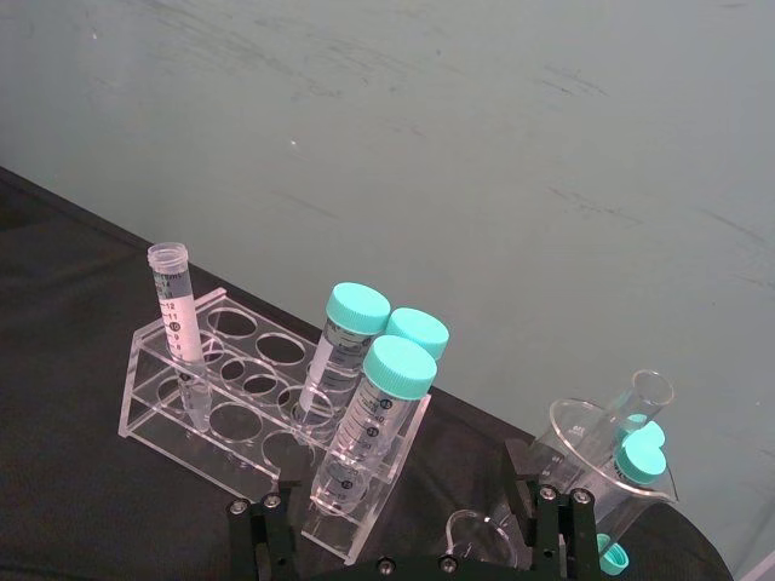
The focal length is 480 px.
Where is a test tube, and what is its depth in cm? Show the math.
Position in the image: (167, 257)
Endpoints: (167, 339), (199, 334)
Apparent size = √((199 − 167)² + (339 − 334)²) = 32 px
Actual size ≈ 1.6 cm
Distance = focal length × actual size / apparent size = 480 × 1.6 / 32 = 24.0 cm
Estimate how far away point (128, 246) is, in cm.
45.4
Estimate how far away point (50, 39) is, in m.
0.825
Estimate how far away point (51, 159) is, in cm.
91.9
